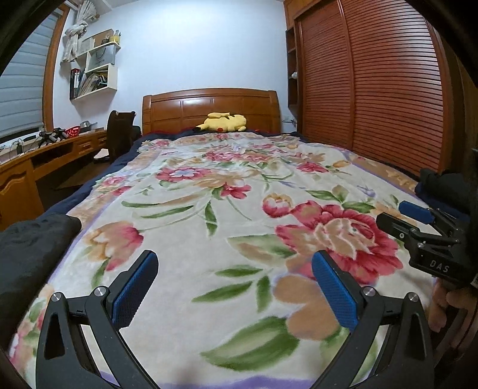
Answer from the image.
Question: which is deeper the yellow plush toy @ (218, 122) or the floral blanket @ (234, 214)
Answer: yellow plush toy

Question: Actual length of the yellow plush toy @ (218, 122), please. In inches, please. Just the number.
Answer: 14.0

